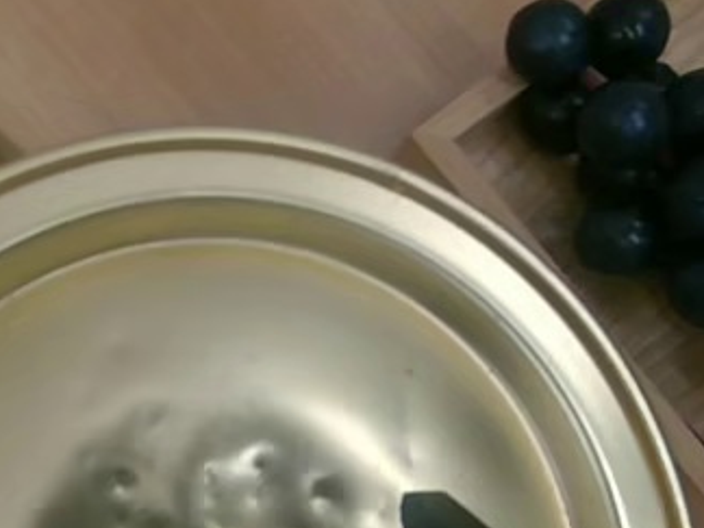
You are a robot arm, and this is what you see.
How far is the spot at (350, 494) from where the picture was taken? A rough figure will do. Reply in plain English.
Approximately 15 cm.
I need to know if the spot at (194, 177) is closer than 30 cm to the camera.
yes
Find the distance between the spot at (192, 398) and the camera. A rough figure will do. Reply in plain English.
Maybe 15 cm.
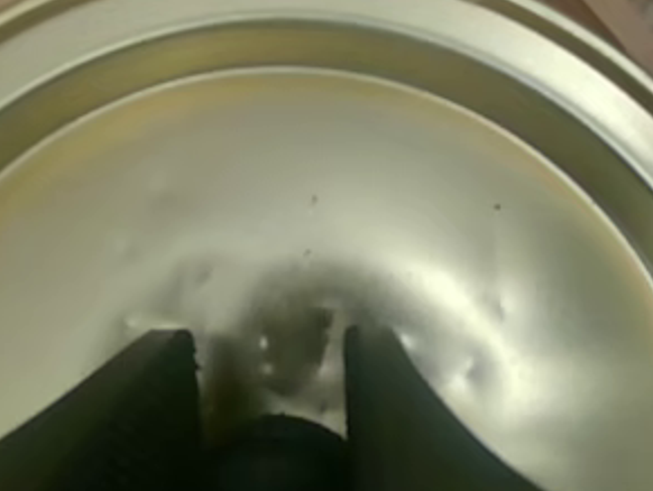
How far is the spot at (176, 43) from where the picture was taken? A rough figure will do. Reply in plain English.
Approximately 14 cm.
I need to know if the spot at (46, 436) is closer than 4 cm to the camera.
no
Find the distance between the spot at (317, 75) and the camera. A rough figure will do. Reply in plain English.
Maybe 14 cm.
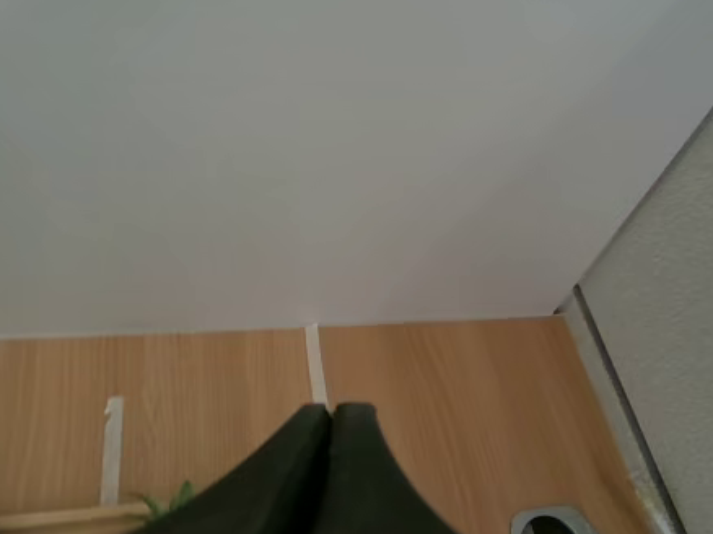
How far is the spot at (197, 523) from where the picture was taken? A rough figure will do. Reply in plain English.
Approximately 7 cm.
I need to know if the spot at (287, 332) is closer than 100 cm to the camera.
yes
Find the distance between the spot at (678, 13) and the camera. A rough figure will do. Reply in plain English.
Maybe 37 cm.
